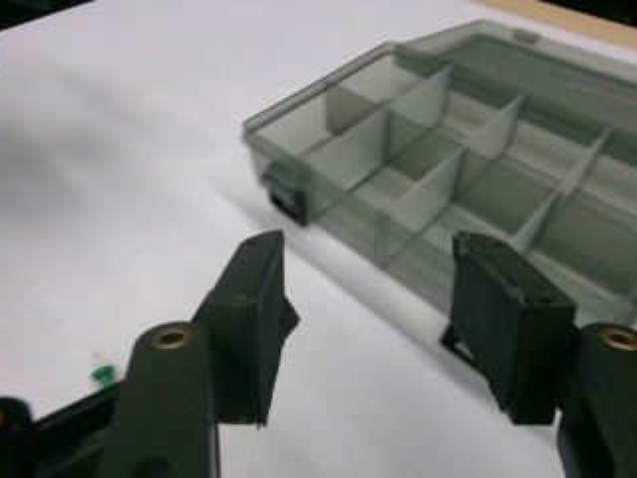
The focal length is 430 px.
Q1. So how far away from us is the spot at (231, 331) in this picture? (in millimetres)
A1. 73 millimetres

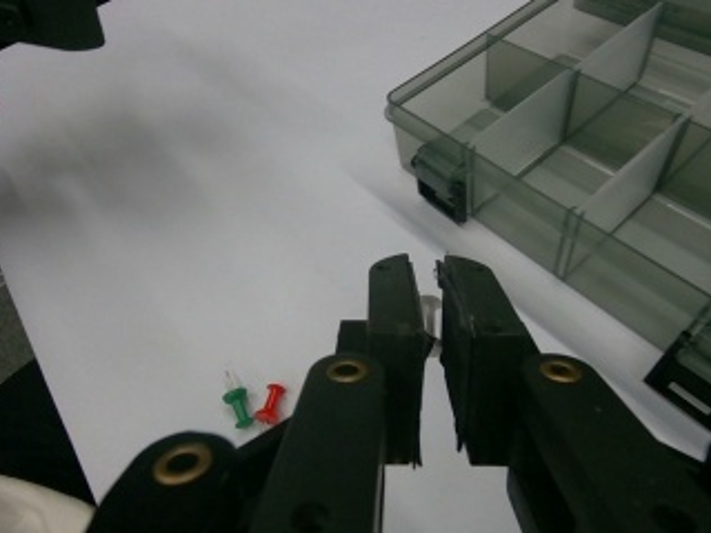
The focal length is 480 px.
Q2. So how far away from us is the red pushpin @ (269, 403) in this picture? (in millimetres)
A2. 175 millimetres

